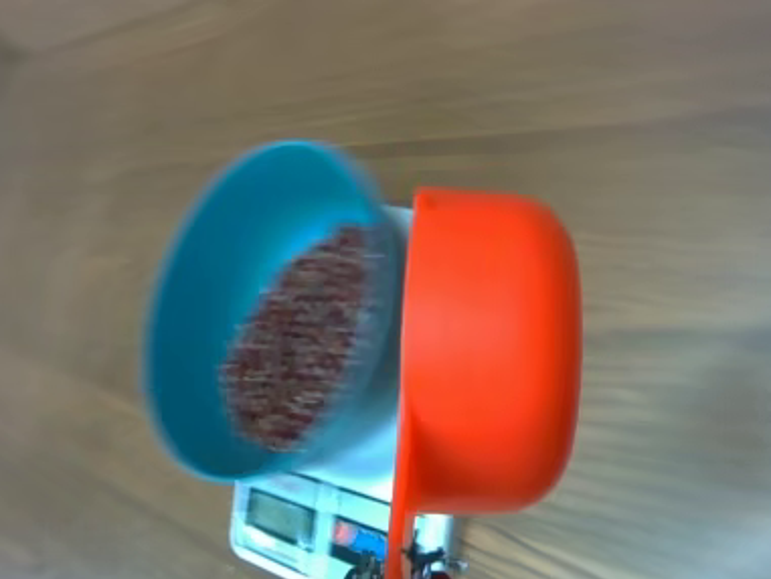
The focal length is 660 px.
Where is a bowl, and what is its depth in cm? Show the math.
Position in the image: (292, 191)
Endpoints: (267, 474), (279, 143)
Size in pixels = √((279 − 267)² + (474 − 143)²) = 331 px
Real size ≈ 16.5 cm
Depth = focal length × real size ÷ size in pixels = 660 × 16.5 ÷ 331 = 32.9 cm
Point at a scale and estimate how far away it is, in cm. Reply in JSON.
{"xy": [310, 515], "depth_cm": 37.4}
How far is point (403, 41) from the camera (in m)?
0.444
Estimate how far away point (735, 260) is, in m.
0.289
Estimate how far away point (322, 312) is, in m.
0.358
